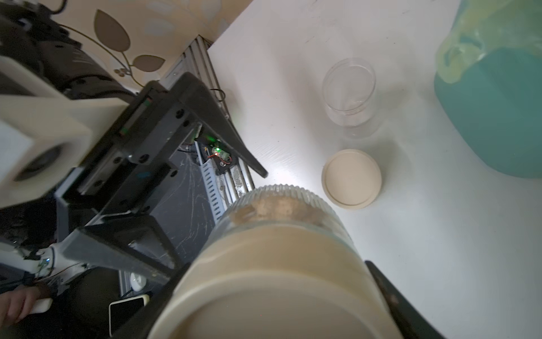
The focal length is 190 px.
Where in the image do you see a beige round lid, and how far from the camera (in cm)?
[351,178], 26.3 cm

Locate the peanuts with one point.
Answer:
[272, 208]

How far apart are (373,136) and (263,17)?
38.1 cm

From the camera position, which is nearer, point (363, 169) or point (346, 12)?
point (363, 169)

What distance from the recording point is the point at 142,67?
0.57 meters

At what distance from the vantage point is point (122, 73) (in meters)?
0.56

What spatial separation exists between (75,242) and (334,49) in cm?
43.2

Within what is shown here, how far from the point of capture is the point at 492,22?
94 millimetres

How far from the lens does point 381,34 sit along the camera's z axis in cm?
33.2

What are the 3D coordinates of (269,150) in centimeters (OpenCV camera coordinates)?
(-1.4, -3.2, 41.3)

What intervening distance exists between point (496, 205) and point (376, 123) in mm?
180

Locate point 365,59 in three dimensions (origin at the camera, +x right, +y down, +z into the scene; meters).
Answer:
(0.161, -0.179, 0.340)

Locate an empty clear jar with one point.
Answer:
(349,97)

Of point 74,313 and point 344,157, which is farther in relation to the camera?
point 74,313

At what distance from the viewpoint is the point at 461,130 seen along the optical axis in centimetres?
25.8

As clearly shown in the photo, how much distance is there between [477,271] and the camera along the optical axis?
0.25m

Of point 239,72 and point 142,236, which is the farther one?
point 239,72

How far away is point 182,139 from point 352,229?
0.29 metres

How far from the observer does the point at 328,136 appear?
0.36 meters

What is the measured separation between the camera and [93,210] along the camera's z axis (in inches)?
5.36
